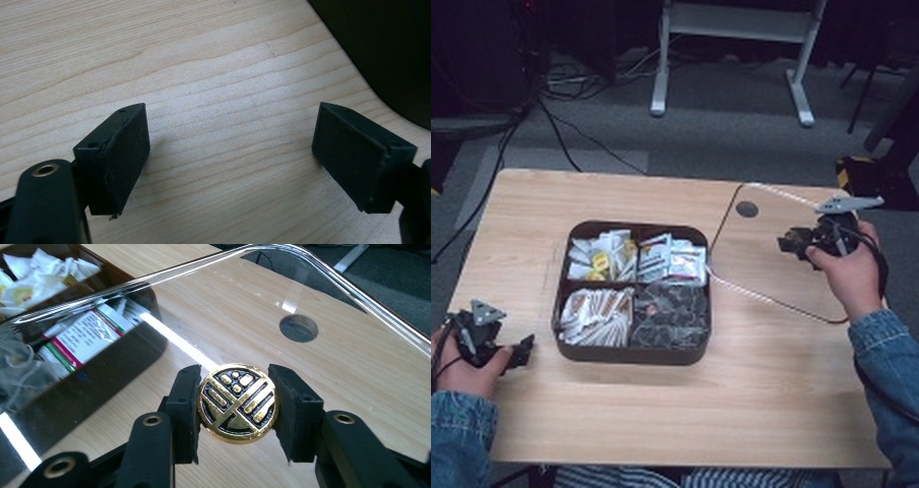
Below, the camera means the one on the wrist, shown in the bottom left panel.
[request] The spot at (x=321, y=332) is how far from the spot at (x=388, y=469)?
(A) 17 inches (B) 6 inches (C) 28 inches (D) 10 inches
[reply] D
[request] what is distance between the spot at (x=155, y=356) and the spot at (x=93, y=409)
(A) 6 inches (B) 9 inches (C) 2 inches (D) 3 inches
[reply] D
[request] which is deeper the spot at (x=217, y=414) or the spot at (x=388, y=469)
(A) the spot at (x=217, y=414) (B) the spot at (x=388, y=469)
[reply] A
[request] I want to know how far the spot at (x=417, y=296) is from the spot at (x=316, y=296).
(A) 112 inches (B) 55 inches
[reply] B
